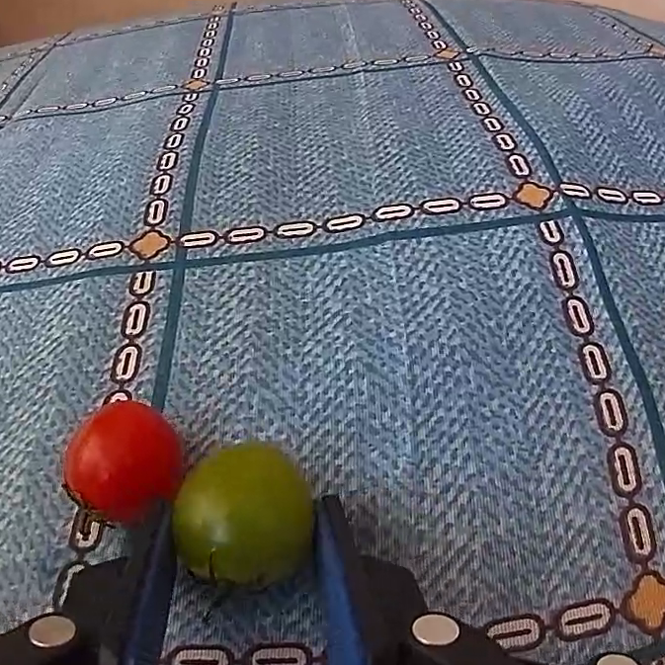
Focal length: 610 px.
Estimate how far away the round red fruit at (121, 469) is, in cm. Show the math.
Real size ~ 2.6 cm
Edges: (93, 512), (159, 412)
Size in the image = sqrt((159 - 93)**2 + (512 - 412)**2) = 120 px
Distance from the camera = focal length * real size / size in the image = 610 * 2.6 / 120 = 13.2 cm
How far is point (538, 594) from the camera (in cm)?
10.6
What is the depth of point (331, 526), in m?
0.107
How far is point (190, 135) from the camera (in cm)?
23.5
